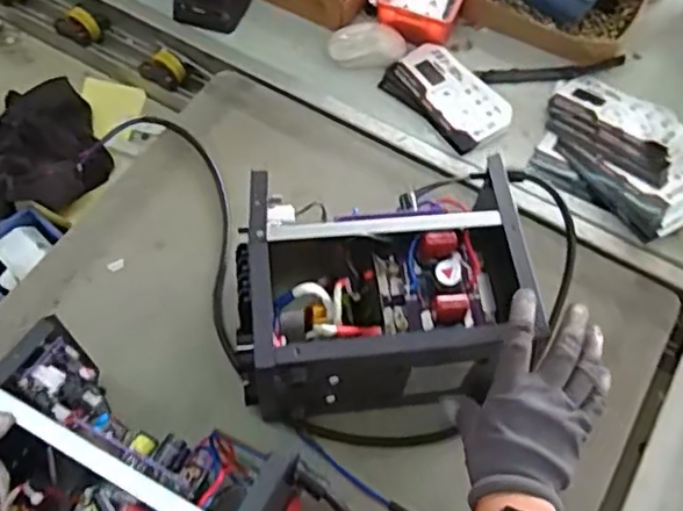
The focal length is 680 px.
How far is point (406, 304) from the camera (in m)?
0.539
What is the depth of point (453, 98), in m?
0.823
